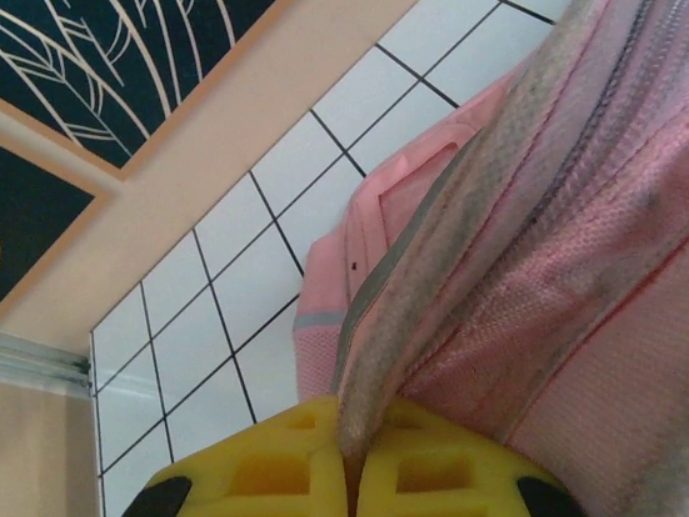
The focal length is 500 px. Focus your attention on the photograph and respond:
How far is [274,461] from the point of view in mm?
72

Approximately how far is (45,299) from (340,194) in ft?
1.26

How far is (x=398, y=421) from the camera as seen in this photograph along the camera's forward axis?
0.269 ft

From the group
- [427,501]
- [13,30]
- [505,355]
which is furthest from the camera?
[13,30]

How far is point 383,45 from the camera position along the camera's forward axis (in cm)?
52.1

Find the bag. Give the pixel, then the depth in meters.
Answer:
[437,256], 0.079 meters

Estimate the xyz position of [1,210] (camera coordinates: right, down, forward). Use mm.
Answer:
(-347, -49, 489)

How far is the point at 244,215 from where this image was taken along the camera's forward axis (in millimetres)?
541

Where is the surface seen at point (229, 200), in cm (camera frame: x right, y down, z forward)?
(-13.4, -6.8, 57.1)

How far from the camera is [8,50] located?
0.40 metres

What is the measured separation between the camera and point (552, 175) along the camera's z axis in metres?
0.09

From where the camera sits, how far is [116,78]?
452 millimetres

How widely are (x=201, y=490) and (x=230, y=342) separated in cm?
42.2

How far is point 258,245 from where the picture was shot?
507 millimetres

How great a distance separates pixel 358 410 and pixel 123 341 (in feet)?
1.89

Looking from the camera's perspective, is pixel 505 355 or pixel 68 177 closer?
pixel 505 355

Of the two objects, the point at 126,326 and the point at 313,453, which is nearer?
the point at 313,453

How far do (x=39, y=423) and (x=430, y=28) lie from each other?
622 mm
